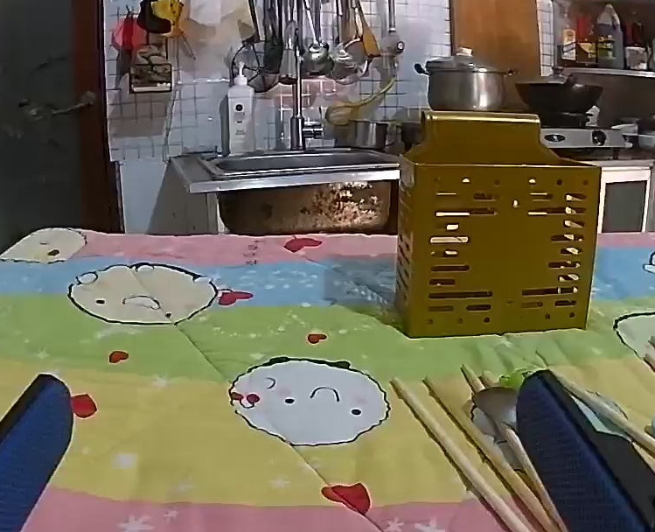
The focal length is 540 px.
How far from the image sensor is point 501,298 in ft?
1.29

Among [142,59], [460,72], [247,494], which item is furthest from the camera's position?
[460,72]

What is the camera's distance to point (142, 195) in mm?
1617

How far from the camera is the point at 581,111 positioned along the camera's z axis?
1.62m

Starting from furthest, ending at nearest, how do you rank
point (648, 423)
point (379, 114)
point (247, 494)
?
point (379, 114) > point (648, 423) > point (247, 494)

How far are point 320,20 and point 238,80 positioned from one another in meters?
0.33

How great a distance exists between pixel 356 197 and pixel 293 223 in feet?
0.55

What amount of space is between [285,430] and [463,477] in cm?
9.9

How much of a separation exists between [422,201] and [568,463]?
0.30m

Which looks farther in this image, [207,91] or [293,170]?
[207,91]

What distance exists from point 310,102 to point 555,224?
1.40 meters

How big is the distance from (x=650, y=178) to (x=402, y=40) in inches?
38.85

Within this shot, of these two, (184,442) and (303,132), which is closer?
(184,442)

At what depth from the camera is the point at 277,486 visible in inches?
9.44

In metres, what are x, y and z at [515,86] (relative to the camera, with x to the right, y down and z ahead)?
(0.655, -0.605, 1.710)

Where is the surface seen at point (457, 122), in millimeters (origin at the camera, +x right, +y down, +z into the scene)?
(108, -117, 426)

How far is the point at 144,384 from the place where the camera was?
31.8 centimetres

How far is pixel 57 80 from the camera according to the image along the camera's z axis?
4.712ft

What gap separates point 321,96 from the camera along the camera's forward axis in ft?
5.50

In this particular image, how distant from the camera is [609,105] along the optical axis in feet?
6.93

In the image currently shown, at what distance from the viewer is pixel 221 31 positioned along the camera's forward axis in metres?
1.44

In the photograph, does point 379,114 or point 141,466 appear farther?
point 379,114

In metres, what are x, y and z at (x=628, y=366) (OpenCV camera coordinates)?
(0.208, 0.071, 0.328)
